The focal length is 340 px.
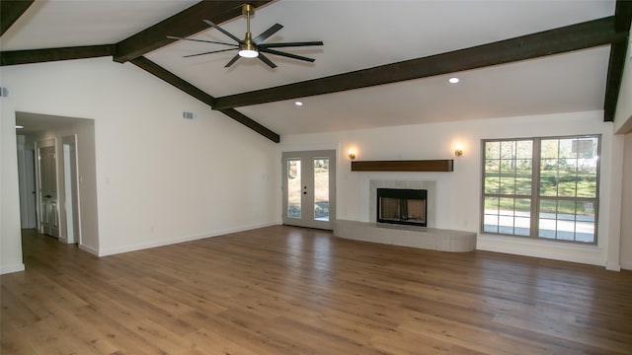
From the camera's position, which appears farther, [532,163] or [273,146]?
[273,146]

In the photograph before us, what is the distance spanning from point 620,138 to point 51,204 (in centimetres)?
1024

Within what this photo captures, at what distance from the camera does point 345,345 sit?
9.55 feet

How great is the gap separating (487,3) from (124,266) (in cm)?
582

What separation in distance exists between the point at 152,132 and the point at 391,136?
187 inches

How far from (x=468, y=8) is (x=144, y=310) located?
4622mm

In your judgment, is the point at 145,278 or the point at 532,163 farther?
the point at 532,163

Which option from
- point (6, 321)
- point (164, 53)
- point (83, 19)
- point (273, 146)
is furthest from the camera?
point (273, 146)

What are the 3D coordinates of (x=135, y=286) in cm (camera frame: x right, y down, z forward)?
(-228, 138, 435)

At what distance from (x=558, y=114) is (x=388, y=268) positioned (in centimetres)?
369

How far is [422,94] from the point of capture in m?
5.63

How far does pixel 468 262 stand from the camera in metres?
5.41

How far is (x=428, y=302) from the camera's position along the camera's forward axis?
151 inches

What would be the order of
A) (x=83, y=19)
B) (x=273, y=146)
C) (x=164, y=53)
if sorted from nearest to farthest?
1. (x=83, y=19)
2. (x=164, y=53)
3. (x=273, y=146)

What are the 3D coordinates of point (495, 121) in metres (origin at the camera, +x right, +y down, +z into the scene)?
(3.17, -0.99, 6.07)

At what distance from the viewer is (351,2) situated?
3697mm

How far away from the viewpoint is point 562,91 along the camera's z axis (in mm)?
4840

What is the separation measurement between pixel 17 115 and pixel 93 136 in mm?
987

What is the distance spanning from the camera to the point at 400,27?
4.02 m

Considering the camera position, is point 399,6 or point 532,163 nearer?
point 399,6

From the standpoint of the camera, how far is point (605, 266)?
510 centimetres

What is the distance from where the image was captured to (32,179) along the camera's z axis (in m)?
8.37

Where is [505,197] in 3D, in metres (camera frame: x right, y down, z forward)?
(3.40, 0.36, 6.18)
